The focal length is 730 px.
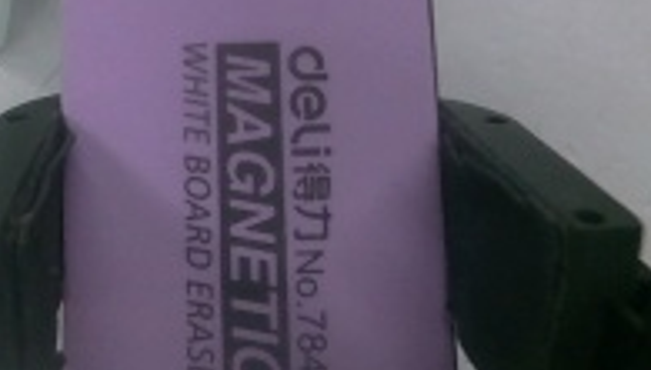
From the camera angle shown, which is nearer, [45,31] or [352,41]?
[352,41]

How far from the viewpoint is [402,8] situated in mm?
84

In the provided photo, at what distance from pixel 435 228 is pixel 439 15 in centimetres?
13.1

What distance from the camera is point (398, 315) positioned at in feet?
0.278

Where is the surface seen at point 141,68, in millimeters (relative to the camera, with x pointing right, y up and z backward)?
(-21, 13, -80)

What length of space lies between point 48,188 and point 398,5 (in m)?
0.044

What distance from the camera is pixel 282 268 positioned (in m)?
0.082

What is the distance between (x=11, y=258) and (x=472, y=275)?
0.048 m

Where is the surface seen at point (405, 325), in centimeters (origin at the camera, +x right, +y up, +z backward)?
(0.8, -1.5, -8.5)

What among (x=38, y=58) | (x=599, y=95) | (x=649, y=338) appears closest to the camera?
(x=649, y=338)

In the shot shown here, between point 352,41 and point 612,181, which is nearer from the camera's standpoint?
point 352,41

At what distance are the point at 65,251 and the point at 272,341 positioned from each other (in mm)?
25

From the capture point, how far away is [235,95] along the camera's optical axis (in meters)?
0.081

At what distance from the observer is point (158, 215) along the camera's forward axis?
0.262 ft

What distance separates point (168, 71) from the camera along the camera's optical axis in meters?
0.080

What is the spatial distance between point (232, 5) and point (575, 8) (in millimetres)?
156

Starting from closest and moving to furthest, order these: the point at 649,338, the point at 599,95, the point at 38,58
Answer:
1. the point at 649,338
2. the point at 38,58
3. the point at 599,95

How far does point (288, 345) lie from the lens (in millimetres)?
83

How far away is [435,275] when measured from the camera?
0.086 m

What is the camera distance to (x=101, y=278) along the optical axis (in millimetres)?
80

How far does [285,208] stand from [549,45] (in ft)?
0.481

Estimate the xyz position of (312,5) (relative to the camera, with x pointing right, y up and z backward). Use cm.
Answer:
(-0.2, 2.1, -8.3)

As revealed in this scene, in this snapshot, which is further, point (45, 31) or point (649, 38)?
point (649, 38)
